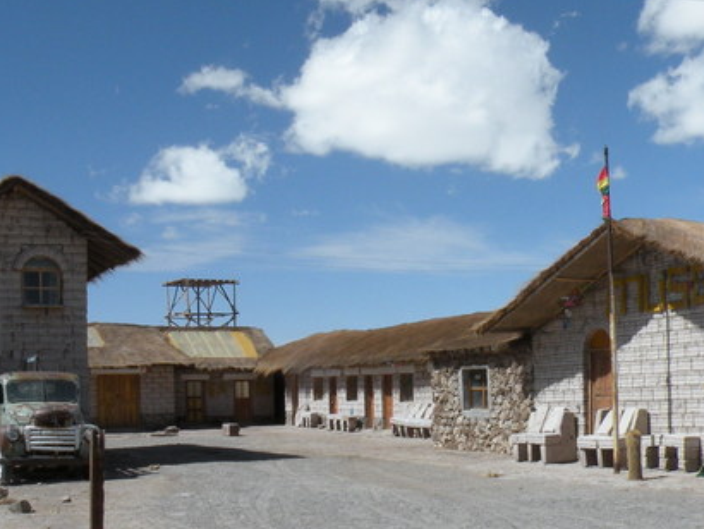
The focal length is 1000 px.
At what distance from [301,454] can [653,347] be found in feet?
31.7

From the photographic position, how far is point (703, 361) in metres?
17.9

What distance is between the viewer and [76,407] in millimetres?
19712

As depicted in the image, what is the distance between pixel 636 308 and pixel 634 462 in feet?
13.9

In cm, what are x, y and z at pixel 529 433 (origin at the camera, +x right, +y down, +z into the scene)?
(390, 372, 2147)

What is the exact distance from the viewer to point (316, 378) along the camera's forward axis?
4017 centimetres

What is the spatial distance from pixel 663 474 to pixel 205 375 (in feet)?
89.7

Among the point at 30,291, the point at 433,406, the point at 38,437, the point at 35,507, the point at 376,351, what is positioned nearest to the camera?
the point at 35,507

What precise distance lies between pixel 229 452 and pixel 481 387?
6.65 meters

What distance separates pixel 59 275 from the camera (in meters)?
23.7

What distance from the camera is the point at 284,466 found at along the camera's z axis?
817 inches

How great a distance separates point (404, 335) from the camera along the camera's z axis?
35.4 m

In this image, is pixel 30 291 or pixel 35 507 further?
pixel 30 291

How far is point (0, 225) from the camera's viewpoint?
2335 cm

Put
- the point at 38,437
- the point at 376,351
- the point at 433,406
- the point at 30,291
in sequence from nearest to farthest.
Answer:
1. the point at 38,437
2. the point at 30,291
3. the point at 433,406
4. the point at 376,351

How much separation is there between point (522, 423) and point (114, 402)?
20.9 metres

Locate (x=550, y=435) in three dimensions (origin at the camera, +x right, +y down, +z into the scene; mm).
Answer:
(4222, 3641, 20789)

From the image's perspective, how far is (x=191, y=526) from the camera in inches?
484

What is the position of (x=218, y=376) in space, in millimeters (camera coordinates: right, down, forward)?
(-5550, 4772, 42546)

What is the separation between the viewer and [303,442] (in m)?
30.5

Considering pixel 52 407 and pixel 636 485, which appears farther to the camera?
pixel 52 407

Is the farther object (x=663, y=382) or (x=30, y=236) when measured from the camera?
(x=30, y=236)

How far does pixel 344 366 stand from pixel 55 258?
1514cm
